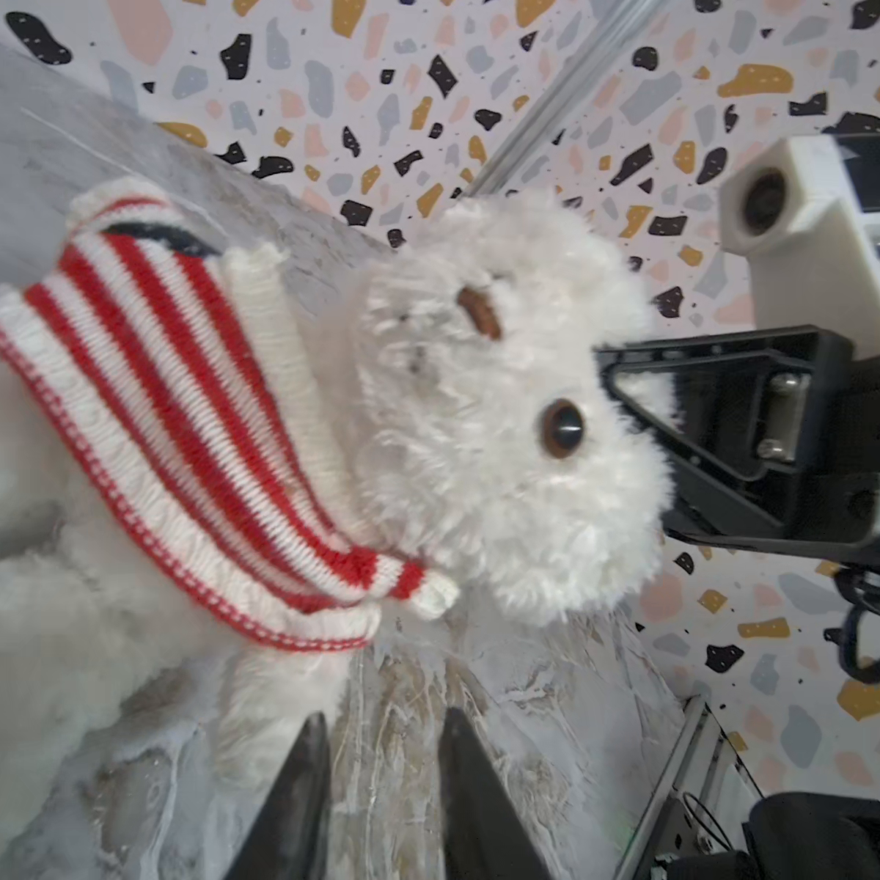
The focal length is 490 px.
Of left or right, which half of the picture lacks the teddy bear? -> Right
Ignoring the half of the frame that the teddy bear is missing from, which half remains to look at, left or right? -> Left
